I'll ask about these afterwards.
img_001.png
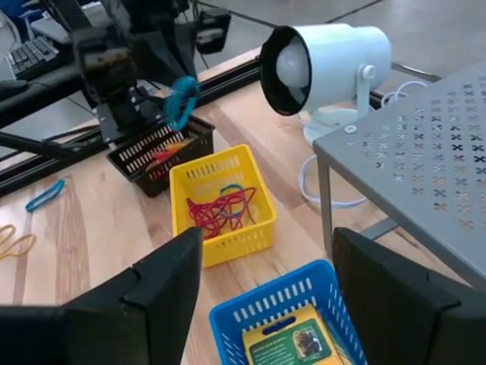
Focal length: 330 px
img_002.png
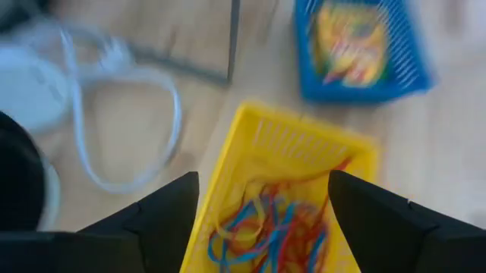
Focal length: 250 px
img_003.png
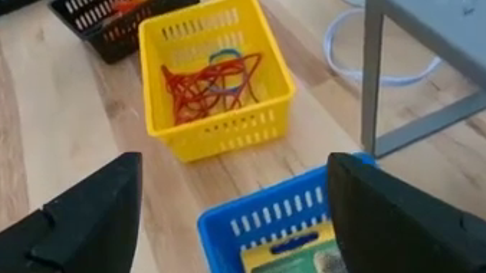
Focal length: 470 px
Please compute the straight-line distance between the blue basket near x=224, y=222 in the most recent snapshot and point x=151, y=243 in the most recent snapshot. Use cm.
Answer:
The vector from the blue basket near x=224, y=222 in the most recent snapshot to point x=151, y=243 in the most recent snapshot has a length of 8.4 cm.
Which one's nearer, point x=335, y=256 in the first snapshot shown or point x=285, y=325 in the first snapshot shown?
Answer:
When point x=335, y=256 in the first snapshot shown and point x=285, y=325 in the first snapshot shown are compared by distance to the camera, the closer is point x=335, y=256 in the first snapshot shown.
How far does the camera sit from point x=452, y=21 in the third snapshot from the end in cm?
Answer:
Along the camera's viewing axis, point x=452, y=21 in the third snapshot from the end is 273.7 cm out.
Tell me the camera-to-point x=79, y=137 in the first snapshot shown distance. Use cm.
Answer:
Seen from the camera, point x=79, y=137 in the first snapshot shown lies at a depth of 70.5 cm.
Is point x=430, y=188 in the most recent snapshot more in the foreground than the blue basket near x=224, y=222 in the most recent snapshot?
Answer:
nope
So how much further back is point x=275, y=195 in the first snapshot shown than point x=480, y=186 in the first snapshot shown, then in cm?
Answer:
The additional distance from the camera to point x=275, y=195 in the first snapshot shown, beyond point x=480, y=186 in the first snapshot shown, is 25.9 cm.
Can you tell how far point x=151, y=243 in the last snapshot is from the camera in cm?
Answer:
Along the camera's viewing axis, point x=151, y=243 in the last snapshot is 35.2 cm out.
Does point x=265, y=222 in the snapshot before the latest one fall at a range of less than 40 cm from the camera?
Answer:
yep
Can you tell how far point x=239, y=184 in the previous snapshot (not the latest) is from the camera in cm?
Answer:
The depth of point x=239, y=184 in the previous snapshot (not the latest) is 22.2 cm.
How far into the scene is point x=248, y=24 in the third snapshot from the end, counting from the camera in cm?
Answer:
In camera coordinates, point x=248, y=24 in the third snapshot from the end has a depth of 384.2 cm.
